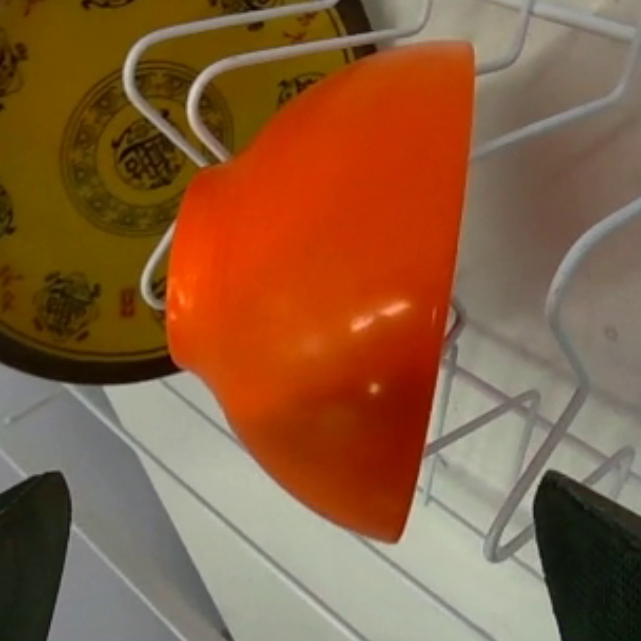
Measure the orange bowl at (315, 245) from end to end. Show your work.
Actual span ~ 8.0 cm
Opposite edges: (278, 479), (342, 71)
Apparent span = sqrt((342 - 278)**2 + (479 - 71)**2) = 413 px
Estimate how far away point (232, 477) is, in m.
0.451
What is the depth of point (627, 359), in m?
0.243
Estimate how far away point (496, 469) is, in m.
0.301
